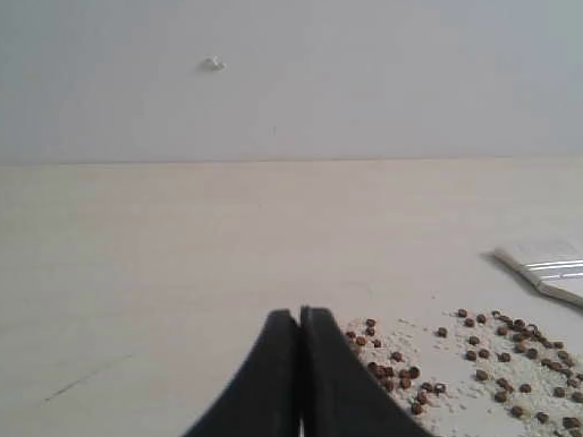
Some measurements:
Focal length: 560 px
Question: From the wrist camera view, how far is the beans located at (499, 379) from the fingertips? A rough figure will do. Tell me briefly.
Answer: About 352 mm straight-line.

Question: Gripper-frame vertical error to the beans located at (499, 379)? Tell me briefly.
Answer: Move the gripper 201 mm down.

